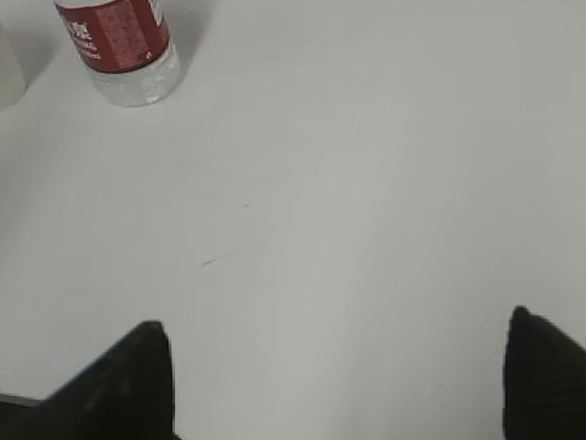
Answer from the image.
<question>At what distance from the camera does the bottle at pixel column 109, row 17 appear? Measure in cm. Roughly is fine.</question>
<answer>Close to 41 cm.</answer>
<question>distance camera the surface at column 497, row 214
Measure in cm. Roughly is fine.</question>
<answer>Its depth is about 39 cm.</answer>
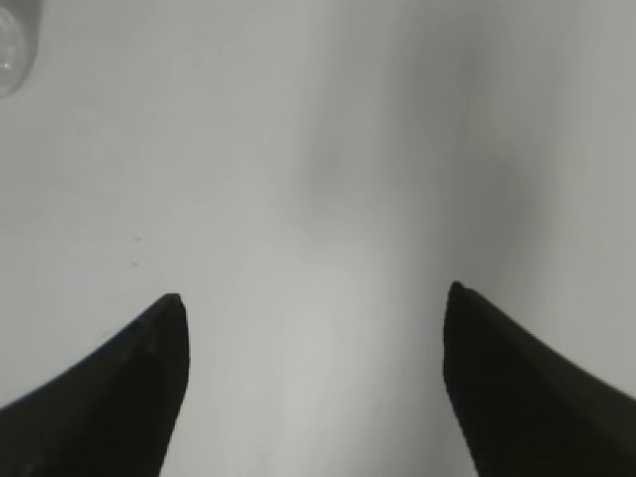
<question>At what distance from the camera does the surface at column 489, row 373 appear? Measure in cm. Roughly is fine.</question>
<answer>Close to 9 cm.</answer>
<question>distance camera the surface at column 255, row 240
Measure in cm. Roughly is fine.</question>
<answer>Its depth is about 29 cm.</answer>
